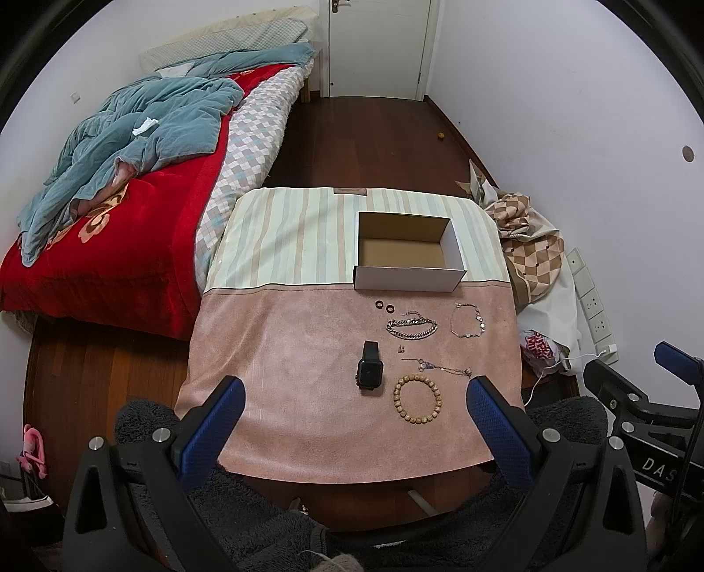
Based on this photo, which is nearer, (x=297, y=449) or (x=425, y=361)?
(x=297, y=449)

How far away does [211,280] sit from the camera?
451mm

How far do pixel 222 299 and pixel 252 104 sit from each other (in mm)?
839

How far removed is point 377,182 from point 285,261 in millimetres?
987

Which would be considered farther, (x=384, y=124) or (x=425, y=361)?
(x=384, y=124)

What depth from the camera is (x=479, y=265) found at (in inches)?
19.67

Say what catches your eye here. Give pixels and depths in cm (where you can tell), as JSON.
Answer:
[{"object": "silver chain bracelet", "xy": [411, 328]}, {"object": "cloth-covered table", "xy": [285, 374], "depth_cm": 38.3}, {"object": "white door", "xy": [378, 44]}, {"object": "wooden bead bracelet", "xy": [416, 397]}, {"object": "bed", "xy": [132, 185]}, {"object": "thin charm bracelet", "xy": [467, 320]}]

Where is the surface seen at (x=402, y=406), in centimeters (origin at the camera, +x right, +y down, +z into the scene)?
(7.0, 15.7, 36.5)

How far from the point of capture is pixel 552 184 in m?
0.811

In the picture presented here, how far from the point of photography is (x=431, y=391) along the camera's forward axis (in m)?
0.381

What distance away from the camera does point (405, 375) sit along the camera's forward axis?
0.391 meters

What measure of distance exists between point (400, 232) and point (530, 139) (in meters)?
0.996

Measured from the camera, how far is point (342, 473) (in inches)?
12.46

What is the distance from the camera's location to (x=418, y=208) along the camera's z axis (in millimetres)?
564

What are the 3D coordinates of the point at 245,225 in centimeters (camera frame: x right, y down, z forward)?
(-22.7, -15.1, 51.7)

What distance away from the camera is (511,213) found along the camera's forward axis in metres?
0.784

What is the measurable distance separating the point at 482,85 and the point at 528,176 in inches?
27.63

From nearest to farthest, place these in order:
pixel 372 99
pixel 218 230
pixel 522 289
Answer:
pixel 218 230, pixel 522 289, pixel 372 99
